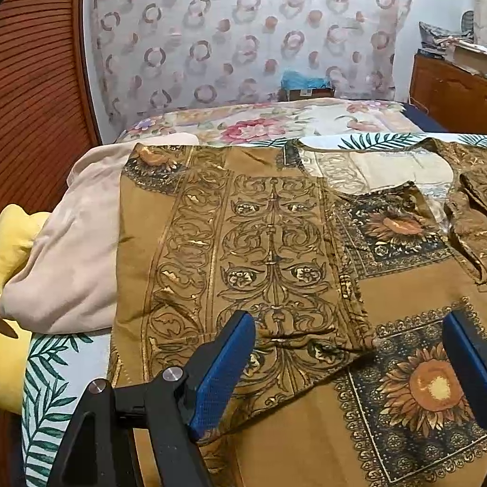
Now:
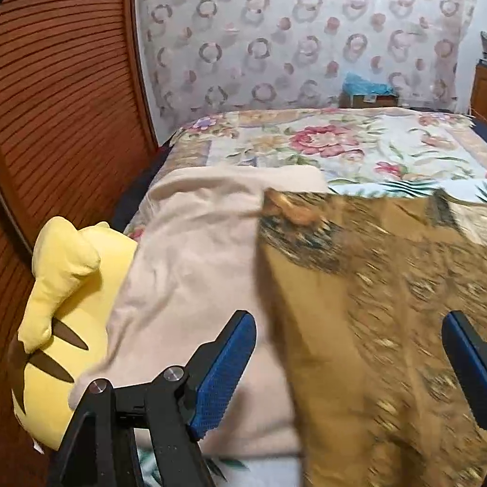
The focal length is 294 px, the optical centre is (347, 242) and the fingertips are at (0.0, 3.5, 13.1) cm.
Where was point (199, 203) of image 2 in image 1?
[101, 167]
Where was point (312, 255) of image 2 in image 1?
[154, 183]
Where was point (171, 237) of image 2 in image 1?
[78, 192]
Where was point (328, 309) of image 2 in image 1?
[155, 216]
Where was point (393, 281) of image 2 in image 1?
[219, 202]
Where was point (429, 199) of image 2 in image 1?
[282, 148]
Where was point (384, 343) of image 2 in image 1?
[194, 241]
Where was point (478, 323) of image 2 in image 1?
[289, 233]
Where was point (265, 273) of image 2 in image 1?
[119, 197]
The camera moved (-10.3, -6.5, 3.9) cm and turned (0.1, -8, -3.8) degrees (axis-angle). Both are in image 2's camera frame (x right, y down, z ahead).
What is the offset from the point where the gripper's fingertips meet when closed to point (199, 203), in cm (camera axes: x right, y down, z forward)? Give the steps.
Match in image 1: (101, 167)
Lens distortion: too large to triangulate
Depth by eye ≈ 22.4 cm
Right of the camera ≈ -12.6 cm
Down from the camera ≈ -3.2 cm
Offset = (right, down, depth) - fingertips = (-12.6, -3.2, 22.4) - (0.0, 3.5, 13.1) = (-12.6, -6.7, 9.3) cm
Is that point where the fingertips would close? no
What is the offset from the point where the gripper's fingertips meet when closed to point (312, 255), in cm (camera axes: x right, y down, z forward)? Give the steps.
Match in image 1: (154, 183)
Lens distortion: too large to triangulate
Depth by eye ≈ 18.1 cm
Right of the camera = (x - centre x) * depth / focal length = (312 - 347) * 18.1 / 294 = -2.2 cm
Down from the camera = (y - centre y) * depth / focal length = (255 - 242) * 18.1 / 294 = 0.8 cm
Offset = (right, down, depth) - fingertips = (-2.2, 0.8, 18.1) - (0.0, 3.5, 13.1) = (-2.2, -2.7, 5.0) cm
Is that point where the fingertips would close? no
